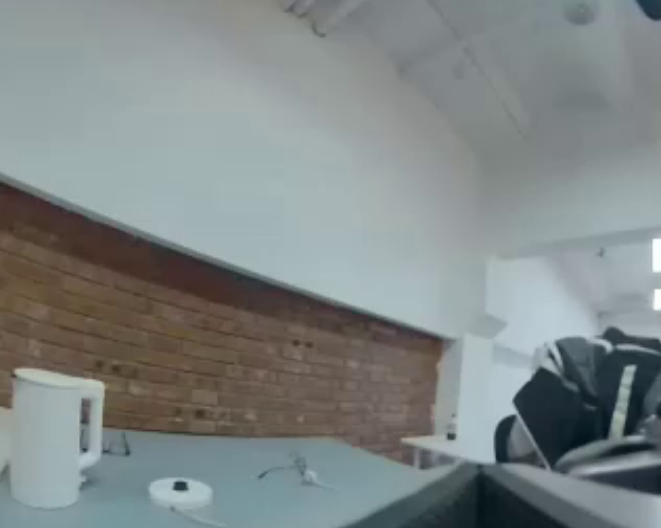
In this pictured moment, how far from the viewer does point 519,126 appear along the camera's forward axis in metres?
2.05

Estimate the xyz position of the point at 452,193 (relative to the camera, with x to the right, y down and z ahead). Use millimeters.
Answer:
(847, -530, 2173)

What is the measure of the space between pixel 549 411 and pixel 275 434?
114.7 cm

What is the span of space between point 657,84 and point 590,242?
1241 millimetres

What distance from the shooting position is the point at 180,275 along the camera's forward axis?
126.5 cm

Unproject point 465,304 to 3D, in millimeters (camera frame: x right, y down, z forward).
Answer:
(894, 269, 1997)

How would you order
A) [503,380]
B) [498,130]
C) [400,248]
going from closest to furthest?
[400,248]
[498,130]
[503,380]

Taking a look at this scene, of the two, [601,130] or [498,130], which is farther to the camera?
[498,130]

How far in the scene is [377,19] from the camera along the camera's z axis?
174.4 centimetres

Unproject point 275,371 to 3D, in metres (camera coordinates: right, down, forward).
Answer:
(-0.257, 0.458, 1.399)

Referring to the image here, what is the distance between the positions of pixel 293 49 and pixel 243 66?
313 millimetres

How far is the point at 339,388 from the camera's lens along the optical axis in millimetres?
1562

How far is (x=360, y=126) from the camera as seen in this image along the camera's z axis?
5.704ft

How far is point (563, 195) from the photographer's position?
1.71 metres

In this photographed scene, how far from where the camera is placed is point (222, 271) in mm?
1359

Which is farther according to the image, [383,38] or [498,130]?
[498,130]

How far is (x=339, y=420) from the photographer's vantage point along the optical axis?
1519 millimetres

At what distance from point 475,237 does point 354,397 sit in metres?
1.48

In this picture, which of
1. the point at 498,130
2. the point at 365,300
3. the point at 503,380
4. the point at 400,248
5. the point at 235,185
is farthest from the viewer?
the point at 503,380

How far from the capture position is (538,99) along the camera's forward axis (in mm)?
1831

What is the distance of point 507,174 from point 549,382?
203.8cm

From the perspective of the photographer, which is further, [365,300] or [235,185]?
[365,300]

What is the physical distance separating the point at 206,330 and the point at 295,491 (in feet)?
2.39
